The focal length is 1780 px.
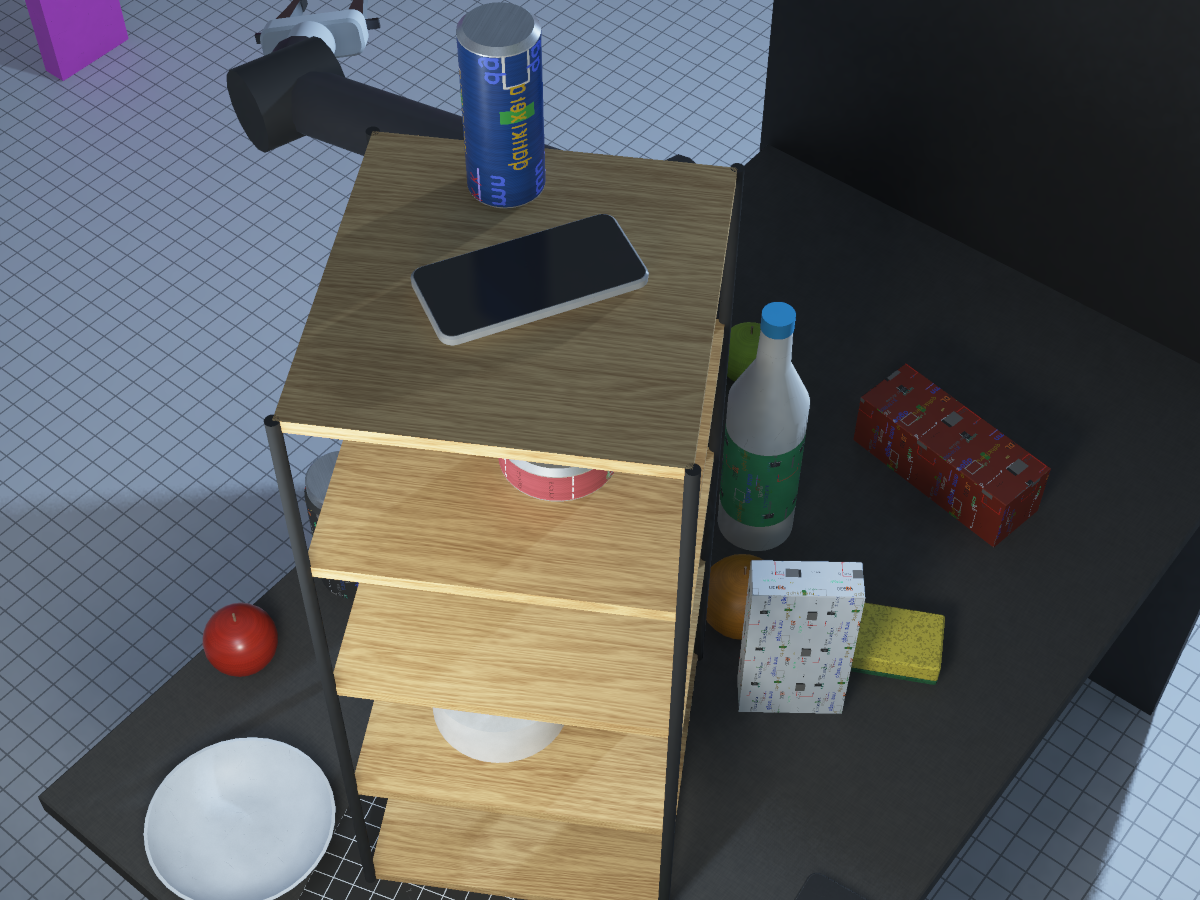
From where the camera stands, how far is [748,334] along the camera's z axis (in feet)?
6.17

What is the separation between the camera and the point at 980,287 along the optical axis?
6.605 feet

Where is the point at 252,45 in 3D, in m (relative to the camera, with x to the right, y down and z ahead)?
(-0.639, -0.744, 3.280)

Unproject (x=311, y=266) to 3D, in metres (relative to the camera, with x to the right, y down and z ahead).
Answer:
(-0.472, -0.300, 2.915)

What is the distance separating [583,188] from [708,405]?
0.614 feet

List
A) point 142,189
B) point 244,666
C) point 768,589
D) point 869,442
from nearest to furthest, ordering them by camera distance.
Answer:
point 768,589 → point 244,666 → point 869,442 → point 142,189

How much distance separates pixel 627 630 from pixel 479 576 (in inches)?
7.52

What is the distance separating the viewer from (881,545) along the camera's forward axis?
1.78 m

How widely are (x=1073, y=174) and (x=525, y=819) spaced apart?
0.90 metres

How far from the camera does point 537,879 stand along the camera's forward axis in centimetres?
154.2

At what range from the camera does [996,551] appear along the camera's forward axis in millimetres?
1779

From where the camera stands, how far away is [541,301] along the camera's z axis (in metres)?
1.13

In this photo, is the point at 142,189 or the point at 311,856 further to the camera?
the point at 142,189

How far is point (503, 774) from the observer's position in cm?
143.7

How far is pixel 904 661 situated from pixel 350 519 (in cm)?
65.2

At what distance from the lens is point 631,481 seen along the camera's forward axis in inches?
48.92

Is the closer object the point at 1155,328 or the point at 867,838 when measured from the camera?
the point at 867,838

